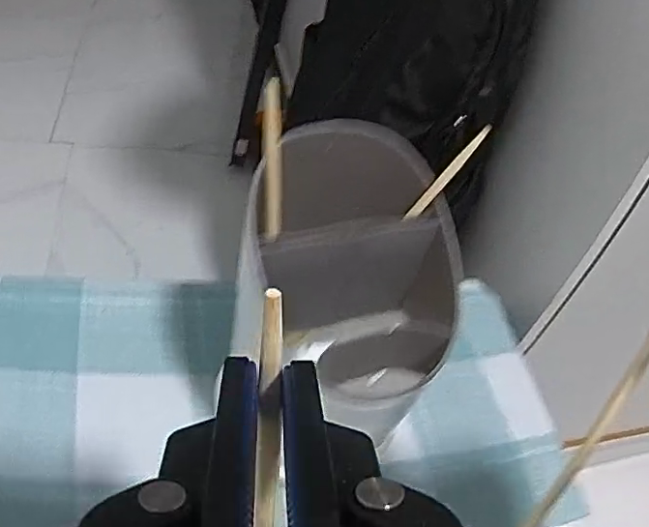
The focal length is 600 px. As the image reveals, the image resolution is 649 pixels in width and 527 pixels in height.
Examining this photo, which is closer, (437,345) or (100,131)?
(437,345)

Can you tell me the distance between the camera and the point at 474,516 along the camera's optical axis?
34.3 cm

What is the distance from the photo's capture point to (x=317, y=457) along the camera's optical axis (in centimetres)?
8.6

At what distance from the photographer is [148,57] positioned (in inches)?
57.86

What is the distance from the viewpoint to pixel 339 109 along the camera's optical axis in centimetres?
57.5

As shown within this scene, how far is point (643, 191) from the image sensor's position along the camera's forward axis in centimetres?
41.5

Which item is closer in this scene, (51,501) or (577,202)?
(51,501)

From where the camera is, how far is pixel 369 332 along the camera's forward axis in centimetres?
28.6

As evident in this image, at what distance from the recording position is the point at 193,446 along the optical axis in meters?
0.091

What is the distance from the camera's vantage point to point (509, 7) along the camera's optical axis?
1.411ft

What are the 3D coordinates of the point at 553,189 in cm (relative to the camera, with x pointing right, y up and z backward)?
(20.1, 6.3, -49.2)

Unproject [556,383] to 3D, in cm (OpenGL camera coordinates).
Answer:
(25.3, -13.0, -60.5)

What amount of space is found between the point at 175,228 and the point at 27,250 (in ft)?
0.883

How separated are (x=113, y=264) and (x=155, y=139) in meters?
0.380

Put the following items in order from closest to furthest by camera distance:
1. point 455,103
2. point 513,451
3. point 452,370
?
1. point 513,451
2. point 452,370
3. point 455,103

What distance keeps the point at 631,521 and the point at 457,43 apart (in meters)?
0.825

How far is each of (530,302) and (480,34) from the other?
23.7 centimetres
